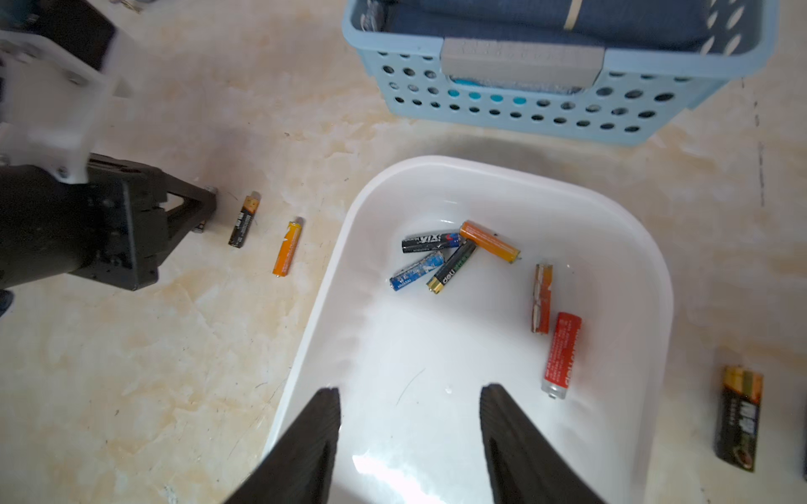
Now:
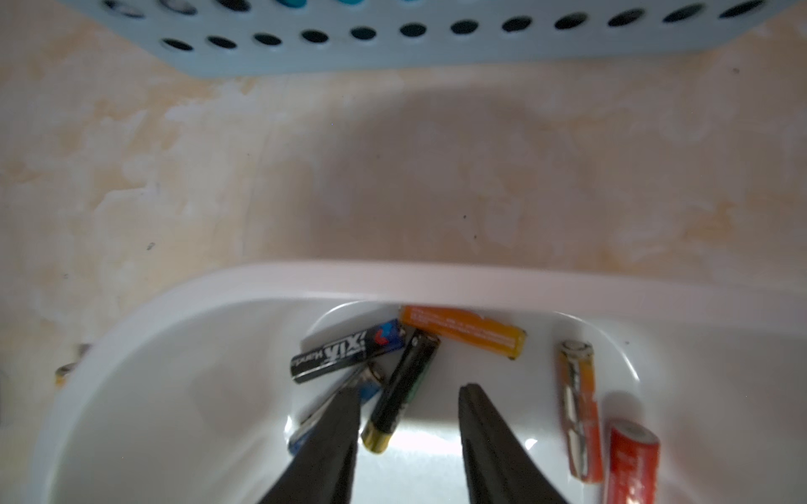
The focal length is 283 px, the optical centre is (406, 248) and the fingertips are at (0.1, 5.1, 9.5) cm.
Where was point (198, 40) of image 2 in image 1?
[408, 100]
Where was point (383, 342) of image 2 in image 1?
[449, 239]
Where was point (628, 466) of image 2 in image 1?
[564, 326]
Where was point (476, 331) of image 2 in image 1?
[495, 243]
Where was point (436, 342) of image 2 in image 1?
[475, 246]
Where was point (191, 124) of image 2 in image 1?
[382, 131]
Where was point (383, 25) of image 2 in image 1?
[483, 108]
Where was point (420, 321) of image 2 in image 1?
[469, 233]
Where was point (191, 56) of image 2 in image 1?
[399, 105]
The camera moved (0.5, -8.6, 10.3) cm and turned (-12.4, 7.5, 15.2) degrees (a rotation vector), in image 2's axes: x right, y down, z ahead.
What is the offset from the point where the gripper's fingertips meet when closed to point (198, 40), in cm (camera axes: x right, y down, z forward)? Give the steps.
Match in image 1: (408, 100)
Lens distortion: small
Corrected for the turn = (408, 100) rotated by (12.4, -7.5, -15.2) degrees = (313, 18)
Disparity in x = 313 - 198 = 115 px
Pixels from centre = 313 - 406 = -93 px
Depth = (focal length × move right - pixels from centre × move ahead) / disparity = (283 × 0.5 - (-93) × 10.3) / 115 = (141.5 - (-957.9)) / 115 = 1099.4 / 115 = 9.6 cm
Right of the camera ≈ -7.1 cm
Down from the camera ≈ -6.6 cm
From the fingertips = (right, down, depth) - fingertips = (-7.1, -6.6, 9.6) - (0.1, 5.1, 9.5) = (-7.2, -11.7, 0.1) cm
Would closing now pinch that exact spot? no
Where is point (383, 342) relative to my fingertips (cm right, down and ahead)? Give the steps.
Match in image 1: (449, 239)
Lens distortion: small
Corrected for the turn = (449, 239) rotated by (12.4, -7.5, -15.2) degrees = (401, 171)
Disparity in y = 171 - 342 = -171 px
Pixels from centre = 171 - 248 = -77 px
Depth = (focal length × move down - pixels from centre × move ahead) / disparity = (283 × (-8.6) - (-77) × 10.3) / (-171) = (-2433.8 - (-793.1)) / (-171) = -1640.7 / (-171) = 9.6 cm
Right of the camera ≈ -0.8 cm
Down from the camera ≈ 3.0 cm
From the fingertips = (right, down, depth) - fingertips = (-0.8, 3.0, 9.6) - (0.1, 5.1, 9.5) = (-0.9, -2.1, 0.1) cm
Would closing now pinch that exact spot? no
